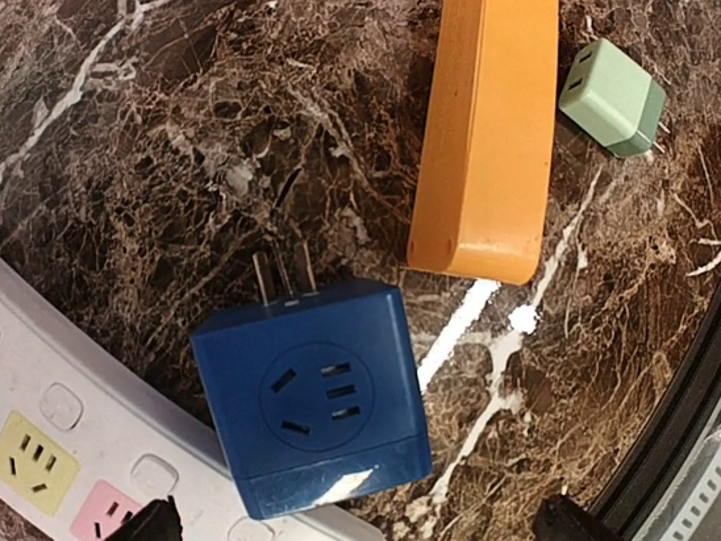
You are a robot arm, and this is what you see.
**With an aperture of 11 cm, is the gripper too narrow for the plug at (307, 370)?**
no

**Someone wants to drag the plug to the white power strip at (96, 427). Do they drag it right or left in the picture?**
left

